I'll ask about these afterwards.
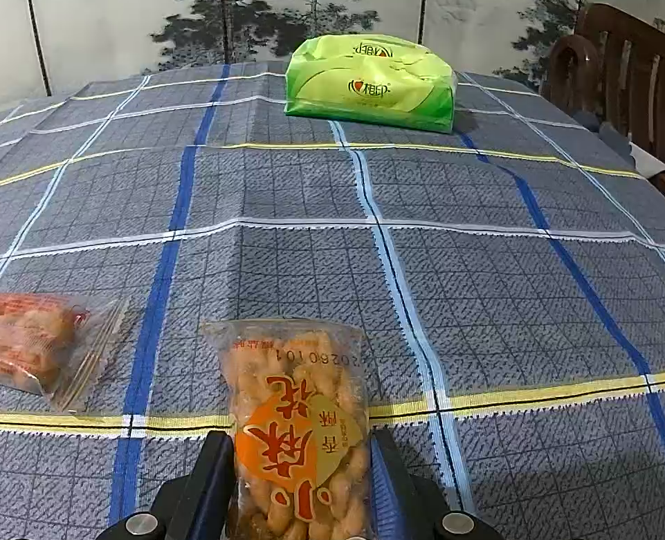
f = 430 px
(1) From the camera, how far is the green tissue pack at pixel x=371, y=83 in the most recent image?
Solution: approximately 31.1 cm
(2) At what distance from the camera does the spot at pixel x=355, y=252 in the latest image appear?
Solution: approximately 20.0 cm
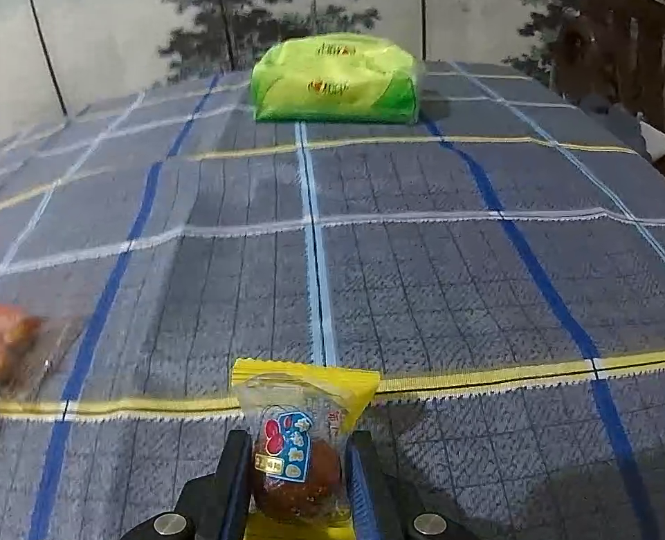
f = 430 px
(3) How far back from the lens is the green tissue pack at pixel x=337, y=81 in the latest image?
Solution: approximately 31.5 cm
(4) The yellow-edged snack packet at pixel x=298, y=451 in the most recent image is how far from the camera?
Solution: approximately 10.0 cm
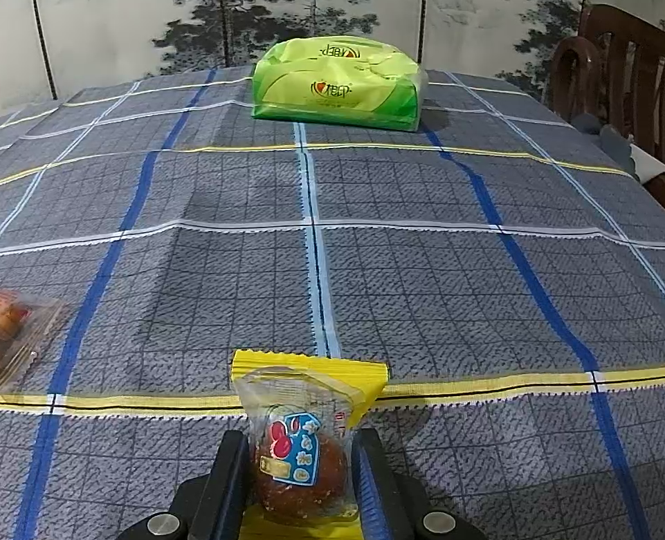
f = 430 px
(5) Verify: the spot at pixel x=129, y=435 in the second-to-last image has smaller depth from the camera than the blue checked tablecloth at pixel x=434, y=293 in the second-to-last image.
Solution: yes
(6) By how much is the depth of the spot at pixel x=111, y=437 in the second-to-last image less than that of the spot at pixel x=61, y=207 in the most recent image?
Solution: 11.2 cm
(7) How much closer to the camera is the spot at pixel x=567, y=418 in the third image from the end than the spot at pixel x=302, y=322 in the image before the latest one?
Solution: 3.4 cm
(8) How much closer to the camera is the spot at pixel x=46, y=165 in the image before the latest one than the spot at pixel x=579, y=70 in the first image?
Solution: 55.4 cm
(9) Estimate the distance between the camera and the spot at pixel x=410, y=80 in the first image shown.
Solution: approximately 30.9 cm
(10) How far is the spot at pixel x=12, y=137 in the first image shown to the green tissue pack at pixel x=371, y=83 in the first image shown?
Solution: approximately 37.9 cm
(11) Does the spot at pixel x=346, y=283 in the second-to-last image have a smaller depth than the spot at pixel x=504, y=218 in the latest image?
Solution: yes
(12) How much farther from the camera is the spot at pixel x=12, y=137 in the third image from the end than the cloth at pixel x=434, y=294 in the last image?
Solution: 17.5 cm
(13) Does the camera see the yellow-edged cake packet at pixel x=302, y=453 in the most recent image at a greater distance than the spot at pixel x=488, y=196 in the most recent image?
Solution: no
